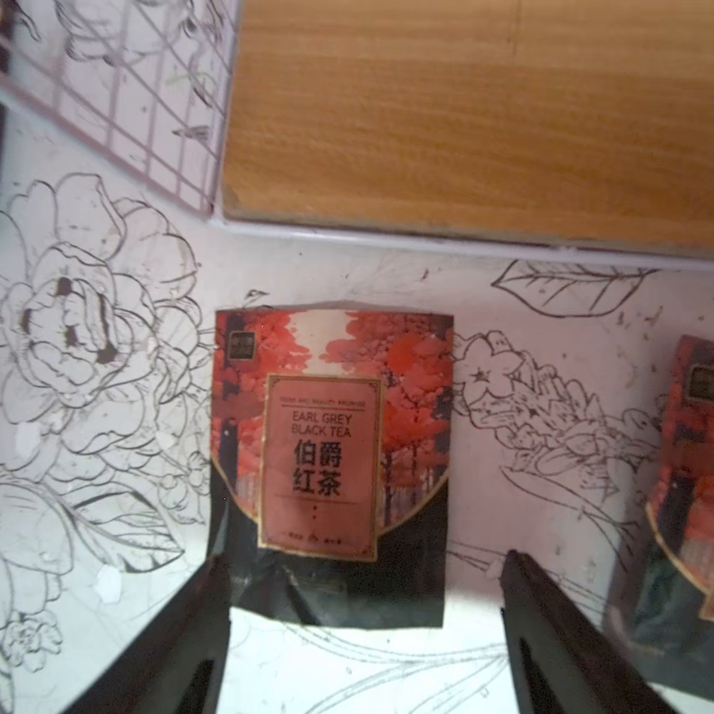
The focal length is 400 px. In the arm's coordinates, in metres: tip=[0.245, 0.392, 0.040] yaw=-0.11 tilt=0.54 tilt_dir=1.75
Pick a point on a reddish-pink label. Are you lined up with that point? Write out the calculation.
Reddish-pink label: pixel (322, 414)
Spot straight below the gripper: (382, 539)
Error right in the picture: about -0.018 m
Error up in the picture: about 0.034 m
Picture right, in the arm's axes = (cos(yaw), sin(yaw)) = (cos(-0.11), sin(-0.11)) = (0.994, -0.110)
Picture up, in the arm's axes = (-sin(yaw), cos(yaw)) = (0.110, 0.994)
Move = error right * picture right + error up * picture up = -0.018 * (0.994, -0.110) + 0.034 * (0.110, 0.994) = (-0.014, 0.036) m
New position = tip + move = (0.245, 0.392) + (-0.014, 0.036) = (0.231, 0.428) m
Length of the move = sqrt((-0.014)^2 + 0.036^2) = 0.039 m
Lined up (within 0.02 m)? 0.039 >= 0.02, so no
